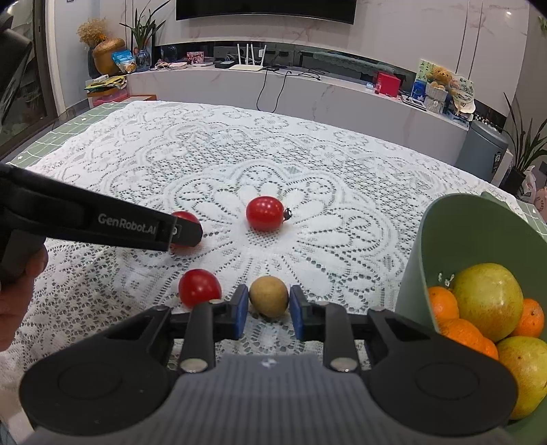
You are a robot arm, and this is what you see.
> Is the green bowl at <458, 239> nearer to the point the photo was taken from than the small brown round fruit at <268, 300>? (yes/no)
no
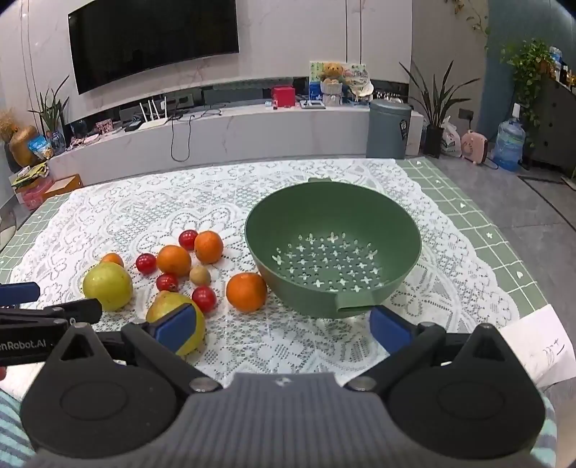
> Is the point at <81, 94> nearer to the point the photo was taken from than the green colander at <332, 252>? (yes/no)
no
